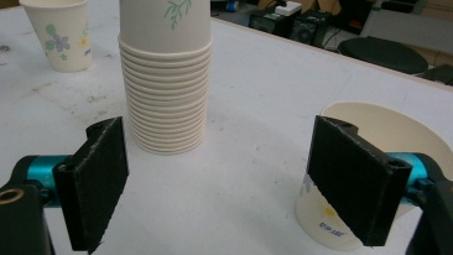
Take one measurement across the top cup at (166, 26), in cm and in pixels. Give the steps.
True size ≈ 6.2 cm
Opposite edges: (120, 26), (209, 26)
Size in pixels = 209 - 120 = 89 px
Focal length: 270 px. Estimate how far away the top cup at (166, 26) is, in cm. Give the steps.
Distance = focal length * true size / size in pixels = 270 * 6.2 / 89 = 18.8 cm
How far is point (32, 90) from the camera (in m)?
0.312
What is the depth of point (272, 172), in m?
0.234
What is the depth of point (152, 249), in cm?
17.8
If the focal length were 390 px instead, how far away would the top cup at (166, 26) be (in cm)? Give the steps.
Distance = focal length * true size / size in pixels = 390 * 6.2 / 89 = 27.2 cm
